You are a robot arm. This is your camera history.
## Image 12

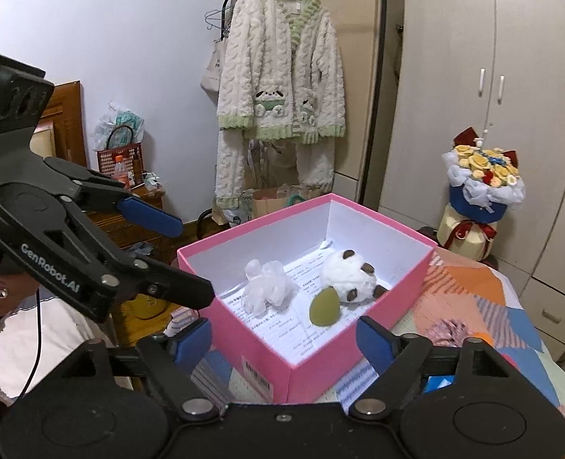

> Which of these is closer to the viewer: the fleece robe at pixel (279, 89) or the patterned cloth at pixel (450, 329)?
The patterned cloth.
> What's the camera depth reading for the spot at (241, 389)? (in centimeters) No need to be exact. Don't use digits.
Twenty-nine centimetres.
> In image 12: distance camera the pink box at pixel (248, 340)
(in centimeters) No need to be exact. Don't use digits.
Twenty-four centimetres.
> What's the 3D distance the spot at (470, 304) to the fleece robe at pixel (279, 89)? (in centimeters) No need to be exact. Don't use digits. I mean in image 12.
Ninety-four centimetres.
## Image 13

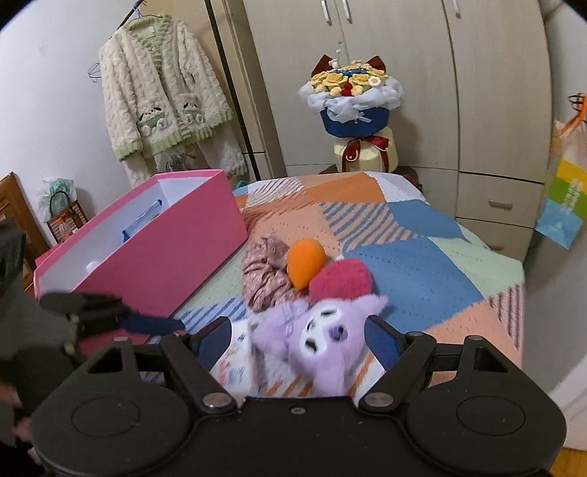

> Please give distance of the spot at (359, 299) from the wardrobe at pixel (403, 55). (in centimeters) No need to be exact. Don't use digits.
Eighty-three centimetres.
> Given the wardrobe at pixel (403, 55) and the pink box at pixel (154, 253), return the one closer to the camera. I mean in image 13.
The pink box.
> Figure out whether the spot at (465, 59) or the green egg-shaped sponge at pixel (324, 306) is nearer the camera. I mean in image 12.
The green egg-shaped sponge at pixel (324, 306).
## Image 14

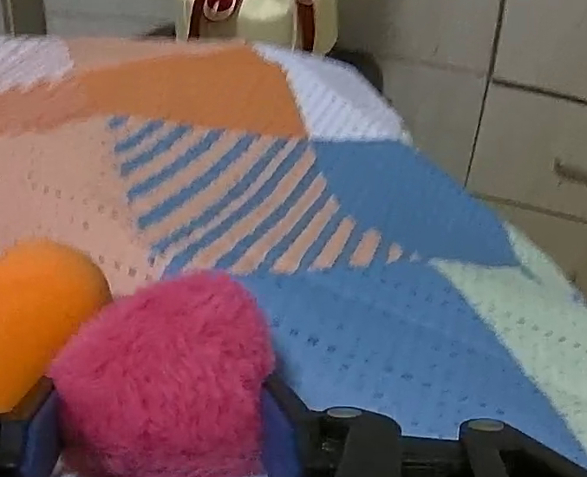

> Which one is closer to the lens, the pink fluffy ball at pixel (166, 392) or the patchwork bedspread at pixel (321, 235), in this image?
The pink fluffy ball.
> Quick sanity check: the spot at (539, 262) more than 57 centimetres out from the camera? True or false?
False.
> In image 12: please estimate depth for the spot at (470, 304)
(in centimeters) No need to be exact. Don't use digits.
Thirty-nine centimetres.
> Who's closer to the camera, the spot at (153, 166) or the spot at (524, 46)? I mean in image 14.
The spot at (153, 166).
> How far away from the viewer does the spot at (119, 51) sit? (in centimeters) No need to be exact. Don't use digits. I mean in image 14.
Forty-three centimetres.
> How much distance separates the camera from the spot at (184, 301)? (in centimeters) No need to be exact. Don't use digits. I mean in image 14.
Fourteen centimetres.
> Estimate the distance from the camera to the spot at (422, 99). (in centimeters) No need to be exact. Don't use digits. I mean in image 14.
Ninety-one centimetres.
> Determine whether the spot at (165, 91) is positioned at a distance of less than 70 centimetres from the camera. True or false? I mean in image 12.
False.
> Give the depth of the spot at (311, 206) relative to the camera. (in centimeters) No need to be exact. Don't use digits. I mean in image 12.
Forty-seven centimetres.
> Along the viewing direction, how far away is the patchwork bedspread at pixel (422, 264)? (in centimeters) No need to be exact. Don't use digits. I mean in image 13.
Twenty-eight centimetres.
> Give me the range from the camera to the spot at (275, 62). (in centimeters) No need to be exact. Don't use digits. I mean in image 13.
Eighty-two centimetres.
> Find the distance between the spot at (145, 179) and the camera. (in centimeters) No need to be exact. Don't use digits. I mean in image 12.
One hundred twenty-four centimetres.
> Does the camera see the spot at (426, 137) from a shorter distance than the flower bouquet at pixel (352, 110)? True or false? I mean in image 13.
False.
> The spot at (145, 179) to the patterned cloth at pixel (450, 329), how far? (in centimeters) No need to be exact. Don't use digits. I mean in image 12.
One hundred thirty centimetres.
